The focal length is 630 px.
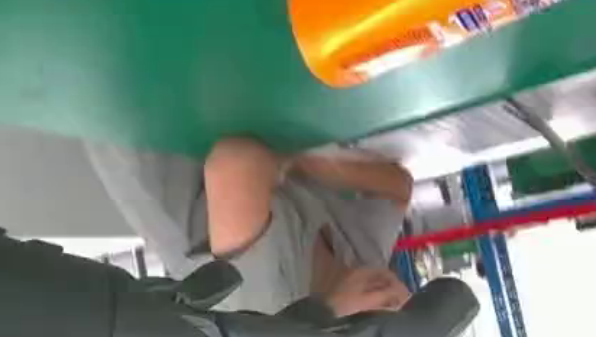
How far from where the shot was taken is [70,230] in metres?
1.442

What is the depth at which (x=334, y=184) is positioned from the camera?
1.062 metres

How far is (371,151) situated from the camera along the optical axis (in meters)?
1.021

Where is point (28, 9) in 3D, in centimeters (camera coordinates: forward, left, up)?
(39.4, 17.0, 10.1)

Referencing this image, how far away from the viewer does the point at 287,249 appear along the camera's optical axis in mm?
866

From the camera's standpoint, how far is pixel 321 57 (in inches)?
15.13

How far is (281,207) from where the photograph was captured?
2.905 ft

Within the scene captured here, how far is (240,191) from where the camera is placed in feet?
2.627

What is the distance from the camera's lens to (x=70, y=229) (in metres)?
1.442

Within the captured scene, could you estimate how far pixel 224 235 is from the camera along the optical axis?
2.654 feet
